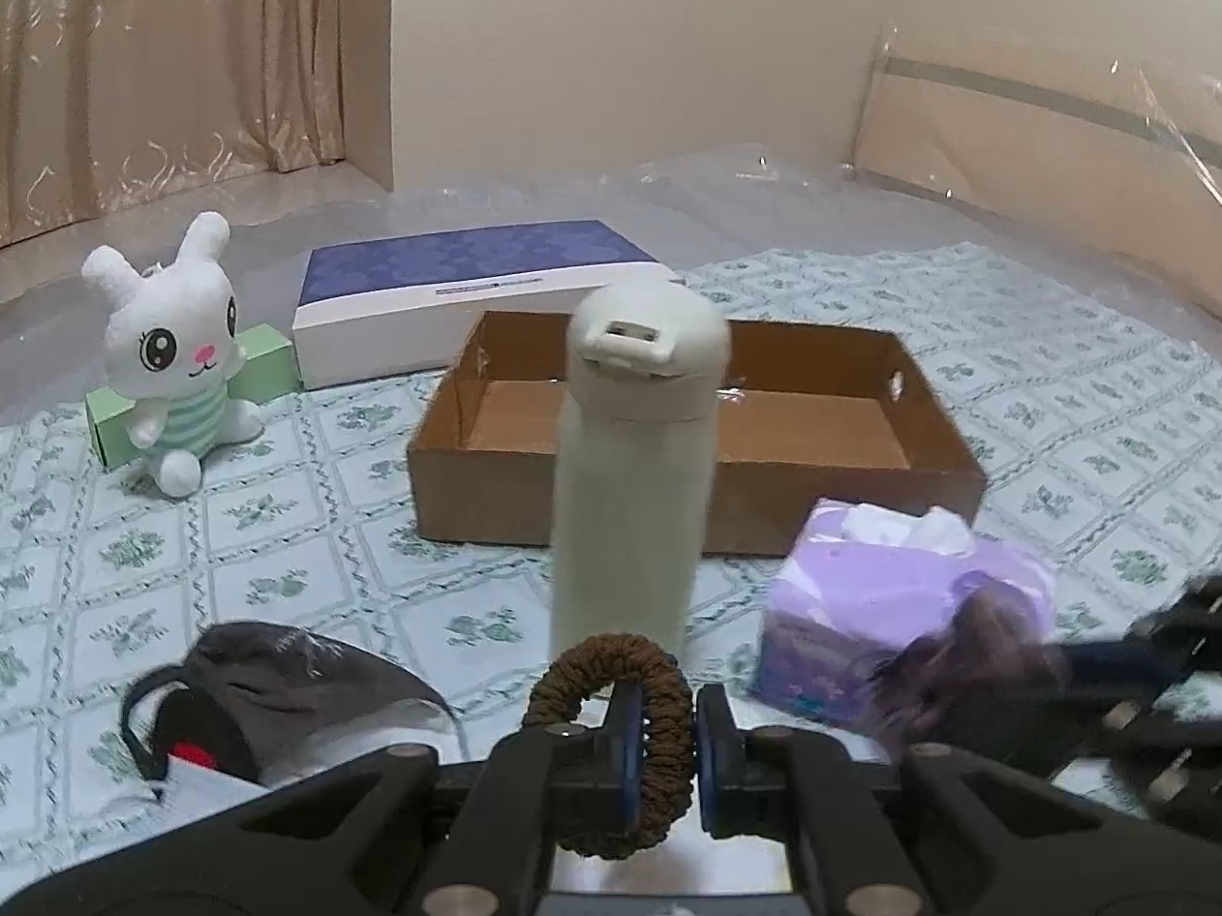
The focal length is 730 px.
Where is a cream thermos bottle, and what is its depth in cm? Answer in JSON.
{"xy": [646, 344], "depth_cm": 24.4}
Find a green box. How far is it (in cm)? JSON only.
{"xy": [269, 374], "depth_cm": 53.4}
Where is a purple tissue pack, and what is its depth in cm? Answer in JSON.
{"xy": [845, 605], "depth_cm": 30.3}
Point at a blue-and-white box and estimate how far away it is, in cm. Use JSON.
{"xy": [382, 309], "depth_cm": 55.9}
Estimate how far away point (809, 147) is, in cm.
167.3
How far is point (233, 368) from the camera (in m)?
0.47
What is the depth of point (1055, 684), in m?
0.17
